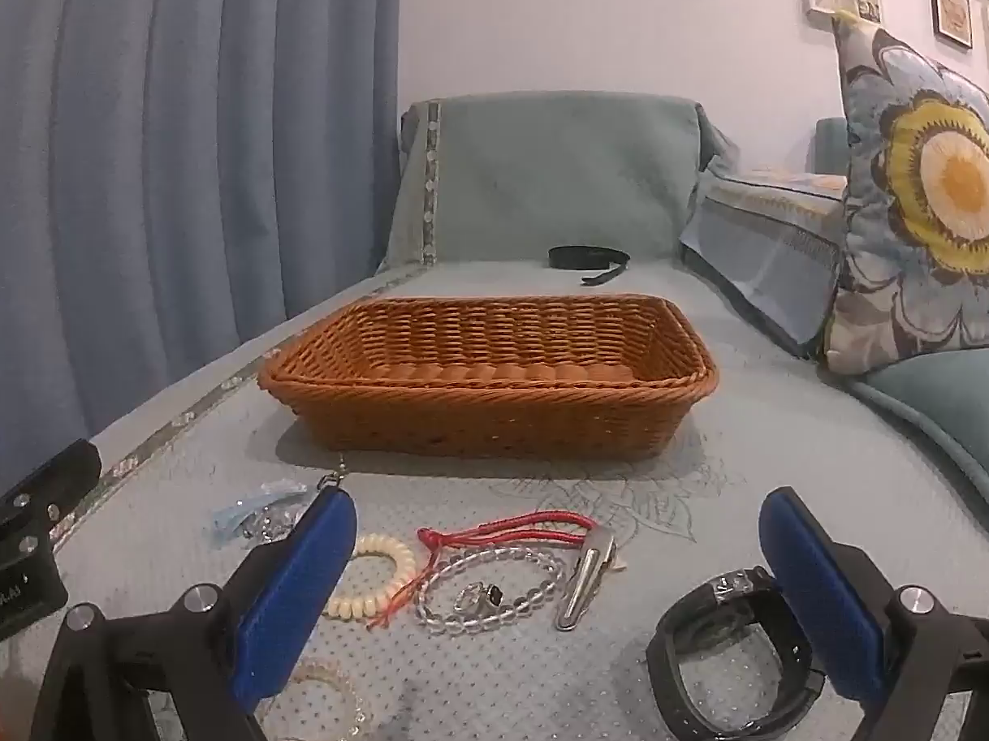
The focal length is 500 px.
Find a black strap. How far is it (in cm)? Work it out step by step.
Location: (565, 257)
Edges: (550, 265), (627, 265)
Span in the image = 627 - 550 = 77 px
True span ~ 16.9 cm
Depth = focal length * true span / span in the image = 500 * 16.9 / 77 = 109.7 cm
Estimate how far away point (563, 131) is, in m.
1.16
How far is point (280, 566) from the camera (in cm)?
7.3
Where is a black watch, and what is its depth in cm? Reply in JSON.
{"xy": [723, 605], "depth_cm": 15.0}
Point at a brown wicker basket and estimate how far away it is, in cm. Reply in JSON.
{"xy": [403, 400], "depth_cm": 26.2}
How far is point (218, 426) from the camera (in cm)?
34.1
